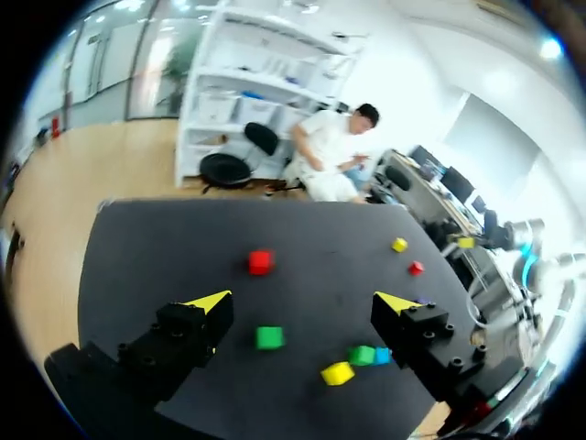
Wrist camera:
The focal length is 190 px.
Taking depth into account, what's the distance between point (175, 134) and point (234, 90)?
126 centimetres
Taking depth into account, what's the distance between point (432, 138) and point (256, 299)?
384 centimetres
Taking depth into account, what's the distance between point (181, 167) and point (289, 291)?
150 centimetres
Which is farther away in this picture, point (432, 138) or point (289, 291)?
point (432, 138)
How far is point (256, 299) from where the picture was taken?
30 centimetres
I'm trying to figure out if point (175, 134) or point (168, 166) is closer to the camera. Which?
point (168, 166)
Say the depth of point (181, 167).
132 centimetres
